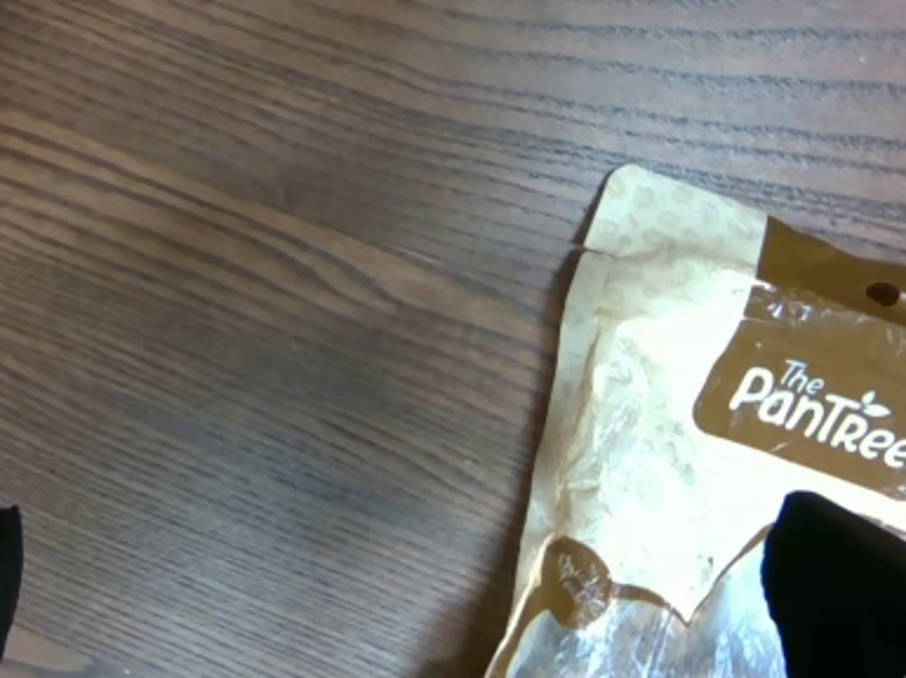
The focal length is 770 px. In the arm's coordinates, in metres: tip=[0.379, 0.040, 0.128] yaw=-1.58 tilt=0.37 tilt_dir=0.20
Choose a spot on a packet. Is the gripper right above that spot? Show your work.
Packet: pixel (780, 366)
Going straight down, the gripper lands at: (407, 328)
Error right in the image ≈ 0.101 m
Error up in the image ≈ -0.004 m
Image right, in the arm's axes = (cos(yaw), sin(yaw)) = (cos(-1.58), sin(-1.58)) = (-0.009, -1.000)
Image up, in the arm's axes = (-sin(yaw), cos(yaw)) = (1.000, -0.009)
Move = error right × image right + error up × image up = 0.101 × (-0.009, -1.000) + (-0.004) × (1.000, -0.009) = (-0.005, -0.101) m
Goal = tip + move = (0.379, 0.040) + (-0.005, -0.101) = (0.374, -0.061) m
Length of the move = √((-0.005)² + (-0.101)²) = 0.101 m
Lined up (within 0.02 m)? 0.101 ≥ 0.02, so no
